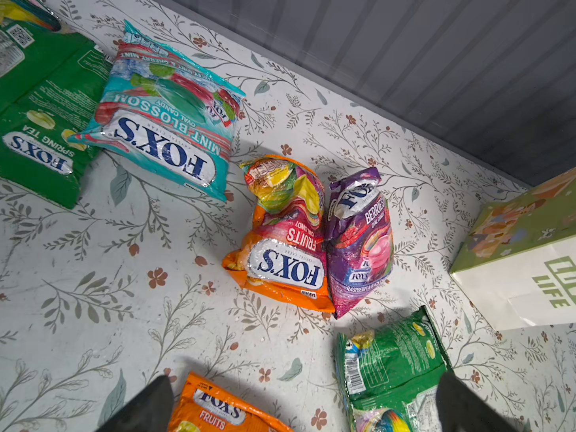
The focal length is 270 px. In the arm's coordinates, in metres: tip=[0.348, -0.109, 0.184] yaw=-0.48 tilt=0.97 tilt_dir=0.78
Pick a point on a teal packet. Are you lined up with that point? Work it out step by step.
Teal packet: pixel (167, 111)
Going straight down, the gripper lands at: (221, 381)
Error right in the picture: about -0.085 m
Error up in the picture: about 0.214 m
Picture right, in the arm's axes = (cos(yaw), sin(yaw)) = (cos(-0.48), sin(-0.48)) = (0.887, -0.462)
Picture up, in the arm's axes = (-sin(yaw), cos(yaw)) = (0.462, 0.887)
Move = error right * picture right + error up * picture up = -0.085 * (0.887, -0.462) + 0.214 * (0.462, 0.887) = (0.023, 0.229) m
New position = tip + move = (0.348, -0.109) + (0.023, 0.229) = (0.371, 0.120) m
Distance to move = sqrt(0.023^2 + 0.229^2) = 0.230 m
Lined up (within 0.02 m)? 0.230 >= 0.02, so no
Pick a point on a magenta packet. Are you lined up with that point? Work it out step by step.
Magenta packet: pixel (357, 230)
Going straight down, the gripper lands at: (221, 381)
Error right in the picture: about 0.104 m
Error up in the picture: about 0.126 m
Picture right, in the arm's axes = (cos(yaw), sin(yaw)) = (cos(-0.48), sin(-0.48)) = (0.887, -0.462)
Picture up, in the arm's axes = (-sin(yaw), cos(yaw)) = (0.462, 0.887)
Move = error right * picture right + error up * picture up = 0.104 * (0.887, -0.462) + 0.126 * (0.462, 0.887) = (0.150, 0.064) m
New position = tip + move = (0.348, -0.109) + (0.150, 0.064) = (0.498, -0.045) m
Distance to move = sqrt(0.150^2 + 0.064^2) = 0.163 m
Lined up (within 0.02 m)? 0.163 >= 0.02, so no
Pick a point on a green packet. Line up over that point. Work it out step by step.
Green packet: pixel (391, 361)
Going straight down, the gripper lands at: (221, 381)
Error right in the picture: about 0.163 m
Error up in the picture: about 0.015 m
Picture right, in the arm's axes = (cos(yaw), sin(yaw)) = (cos(-0.48), sin(-0.48)) = (0.887, -0.462)
Picture up, in the arm's axes = (-sin(yaw), cos(yaw)) = (0.462, 0.887)
Move = error right * picture right + error up * picture up = 0.163 * (0.887, -0.462) + 0.015 * (0.462, 0.887) = (0.152, -0.062) m
New position = tip + move = (0.348, -0.109) + (0.152, -0.062) = (0.500, -0.171) m
Distance to move = sqrt(0.152^2 + (-0.062)^2) = 0.164 m
Lined up before the move (within 0.02 m)? 0.164 >= 0.02, so no
